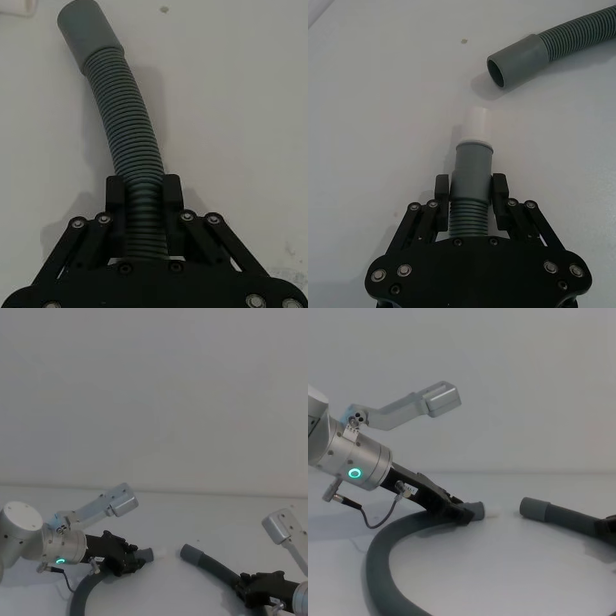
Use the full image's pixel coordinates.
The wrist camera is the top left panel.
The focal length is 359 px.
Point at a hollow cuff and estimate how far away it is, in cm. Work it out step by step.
Location: (83, 27)
Edge pixels: (67, 44), (107, 22)
Size in the image = √((107 - 67)² + (44 - 22)²) = 46 px
Actual size ≈ 2.5 cm
Depth = focal length · actual size / size in the image = 359 · 2.5 / 46 = 19.5 cm
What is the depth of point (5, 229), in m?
0.176
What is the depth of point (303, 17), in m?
0.222
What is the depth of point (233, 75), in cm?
20.8
